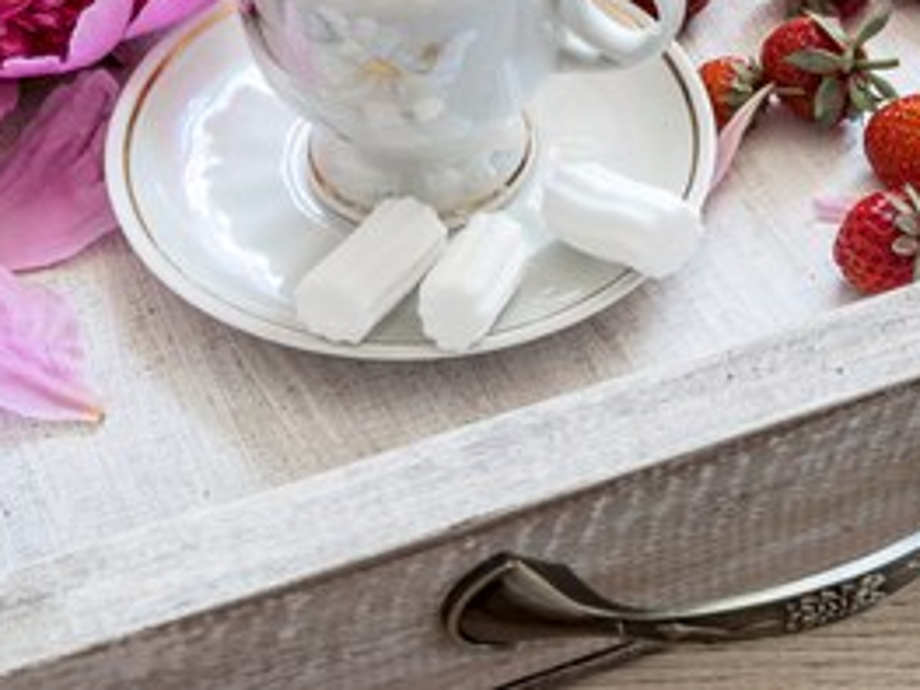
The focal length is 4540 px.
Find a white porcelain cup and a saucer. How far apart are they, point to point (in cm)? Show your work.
White porcelain cup: pixel (435, 33), depth ≈ 93.4 cm
Saucer: pixel (271, 218), depth ≈ 97.6 cm
Difference in the image plane ≈ 5.5 cm
Depth difference = 97.6 - 93.4 = 4.2 cm
Distance = sqrt(difference in the image plane^2 + depth difference^2) = sqrt(5.5^2 + 4.2^2) = 6.9 cm
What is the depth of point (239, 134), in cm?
99.8
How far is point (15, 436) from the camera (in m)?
0.930
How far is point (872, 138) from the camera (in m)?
0.989
